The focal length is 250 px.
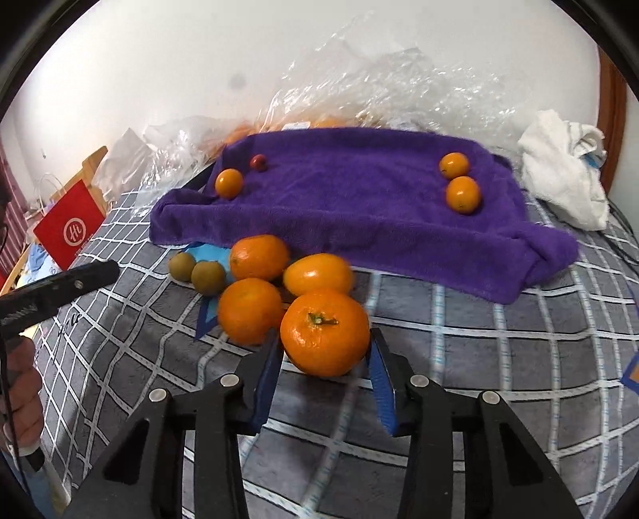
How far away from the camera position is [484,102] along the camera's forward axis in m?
0.26

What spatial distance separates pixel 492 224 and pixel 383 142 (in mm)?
188

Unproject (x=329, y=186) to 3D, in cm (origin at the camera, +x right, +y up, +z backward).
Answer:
(0.5, 8.7, -24.2)

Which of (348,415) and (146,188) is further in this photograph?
(146,188)

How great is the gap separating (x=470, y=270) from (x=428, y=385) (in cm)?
9.2

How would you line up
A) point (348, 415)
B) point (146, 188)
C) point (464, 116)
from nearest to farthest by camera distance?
point (348, 415), point (464, 116), point (146, 188)

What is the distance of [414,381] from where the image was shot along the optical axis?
2.95 inches

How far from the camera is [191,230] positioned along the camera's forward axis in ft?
0.69

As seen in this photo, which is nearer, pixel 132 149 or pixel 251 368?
pixel 251 368

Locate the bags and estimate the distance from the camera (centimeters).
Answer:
(399,80), 29.8 centimeters

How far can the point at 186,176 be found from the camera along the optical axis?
1.102ft

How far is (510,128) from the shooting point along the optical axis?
259mm

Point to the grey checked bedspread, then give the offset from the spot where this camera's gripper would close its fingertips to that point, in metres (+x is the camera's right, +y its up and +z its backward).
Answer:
(499, 359), offset (0.097, -0.013, 0.022)

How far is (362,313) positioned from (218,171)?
0.26 metres

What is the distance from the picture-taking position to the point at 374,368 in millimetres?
98

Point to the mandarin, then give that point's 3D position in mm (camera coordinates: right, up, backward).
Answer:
(324, 333), at (0, -25, -99)

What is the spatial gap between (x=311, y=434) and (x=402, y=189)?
0.22 m

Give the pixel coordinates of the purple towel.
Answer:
(359, 208)

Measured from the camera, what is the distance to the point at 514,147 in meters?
0.27

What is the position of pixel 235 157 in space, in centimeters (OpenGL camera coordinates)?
(-12.2, 15.5, -29.4)

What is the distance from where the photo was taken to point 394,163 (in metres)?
0.27
